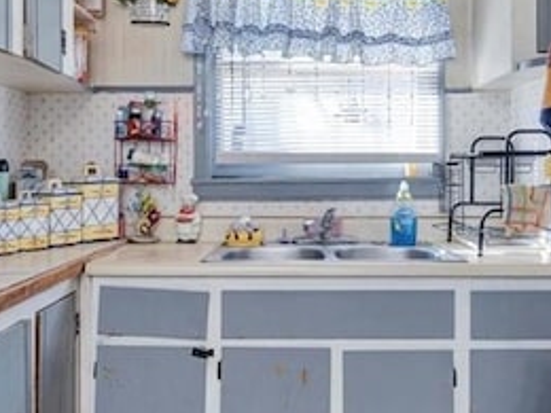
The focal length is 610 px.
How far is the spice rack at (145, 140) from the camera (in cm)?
263.1
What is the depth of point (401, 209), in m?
2.416
